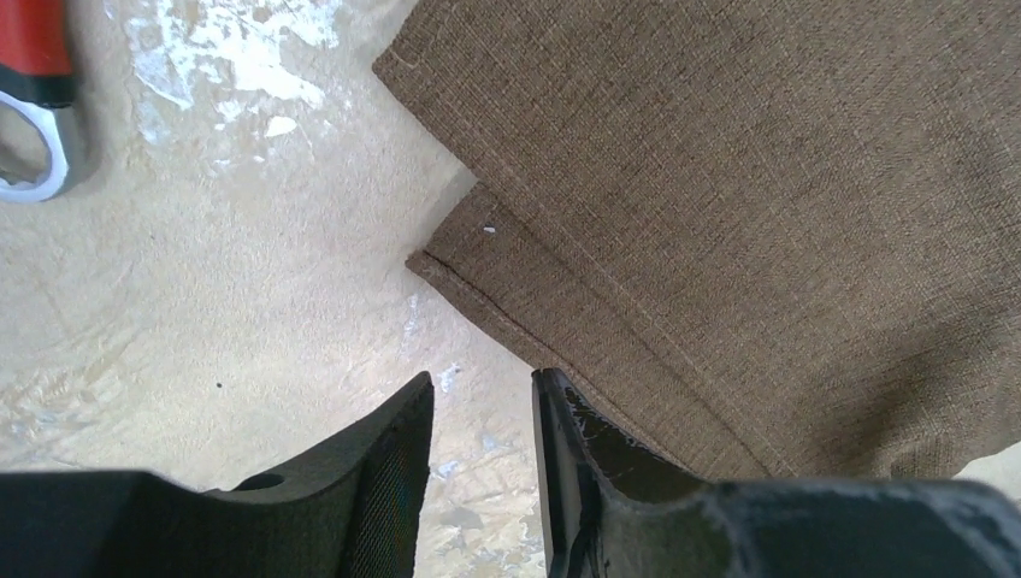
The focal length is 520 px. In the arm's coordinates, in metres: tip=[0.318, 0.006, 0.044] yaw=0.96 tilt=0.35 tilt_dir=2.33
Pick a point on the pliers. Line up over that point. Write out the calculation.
Pliers: at (36, 78)
Where the gripper would land: (488, 324)
Offset right in the image ≈ -0.102 m
Offset up in the image ≈ 0.079 m
Image right, in the arm's axes = (cos(yaw), sin(yaw)) = (cos(0.96), sin(0.96)) = (0.574, 0.819)
Image up, in the arm's axes = (-sin(yaw), cos(yaw)) = (-0.819, 0.574)
Move = offset right · image right + offset up · image up = -0.102 · (0.574, 0.819) + 0.079 · (-0.819, 0.574) = (-0.123, -0.038) m
New position = tip + move = (0.318, 0.006) + (-0.123, -0.038) = (0.195, -0.032) m
Distance to move = √((-0.123)² + (-0.038)²) = 0.129 m
Lined up to begin with (within 0.02 m)? 0.129 ≥ 0.02, so no
